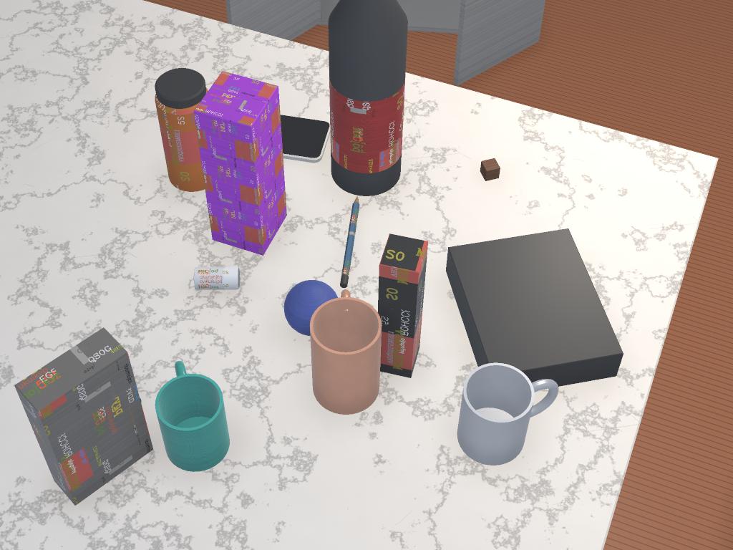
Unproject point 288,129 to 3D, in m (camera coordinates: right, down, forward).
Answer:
(-0.102, -0.189, 1.446)

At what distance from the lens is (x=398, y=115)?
1306 mm

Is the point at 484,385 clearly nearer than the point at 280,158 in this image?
Yes

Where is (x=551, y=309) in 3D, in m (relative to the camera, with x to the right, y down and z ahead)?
(0.202, 0.037, 1.218)

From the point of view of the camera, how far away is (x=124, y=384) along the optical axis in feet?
3.42

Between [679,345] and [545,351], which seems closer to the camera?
[545,351]

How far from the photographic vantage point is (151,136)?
144.6cm

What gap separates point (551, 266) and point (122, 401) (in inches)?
19.69

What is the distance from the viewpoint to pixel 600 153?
4.708 feet

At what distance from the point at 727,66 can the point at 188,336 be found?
68.34 inches

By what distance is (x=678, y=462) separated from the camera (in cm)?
188.6

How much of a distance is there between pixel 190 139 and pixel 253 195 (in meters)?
0.13

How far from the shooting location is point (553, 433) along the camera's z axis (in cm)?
116.9

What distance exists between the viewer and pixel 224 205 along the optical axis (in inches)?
50.22

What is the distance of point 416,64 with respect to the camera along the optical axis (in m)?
2.53

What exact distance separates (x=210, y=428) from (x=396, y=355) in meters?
0.22

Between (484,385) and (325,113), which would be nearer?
(484,385)
